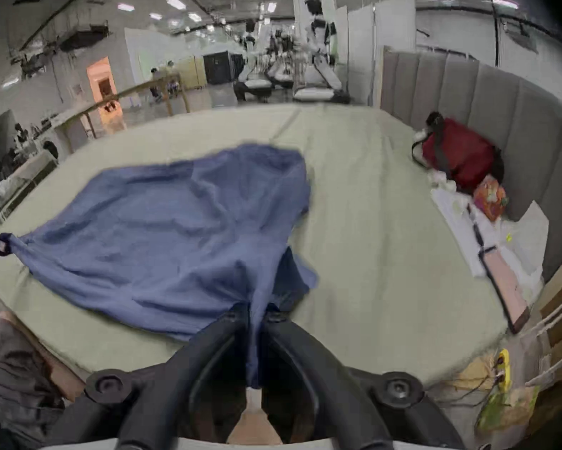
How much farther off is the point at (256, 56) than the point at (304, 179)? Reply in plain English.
Along the optical axis, the point at (256, 56) lies beyond the point at (304, 179) by 233.4 cm.
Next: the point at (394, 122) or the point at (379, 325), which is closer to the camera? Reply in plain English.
Measured from the camera, the closer of the point at (394, 122) and the point at (379, 325) is the point at (379, 325).
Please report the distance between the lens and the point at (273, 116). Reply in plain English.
In this image, the depth of the point at (273, 116) is roughly 74.5 cm.
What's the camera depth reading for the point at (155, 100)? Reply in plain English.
From the look of it, the point at (155, 100) is 492.5 cm from the camera.
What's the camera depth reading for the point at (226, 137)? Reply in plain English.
In camera coordinates, the point at (226, 137) has a depth of 58.7 cm.
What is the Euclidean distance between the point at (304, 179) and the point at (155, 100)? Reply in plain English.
The actual distance between the point at (304, 179) and the point at (155, 100) is close to 736.1 cm.
